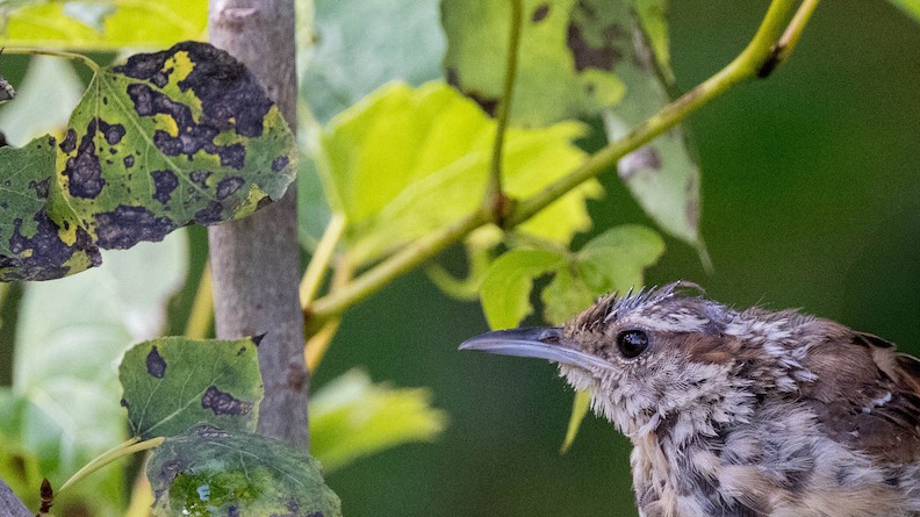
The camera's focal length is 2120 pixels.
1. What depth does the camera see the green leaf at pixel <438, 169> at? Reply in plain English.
Maybe 309 mm.
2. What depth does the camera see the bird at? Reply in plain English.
Maybe 332 mm.
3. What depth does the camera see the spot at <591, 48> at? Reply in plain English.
Maybe 287 mm.
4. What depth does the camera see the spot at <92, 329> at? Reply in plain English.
Maybe 323 mm.
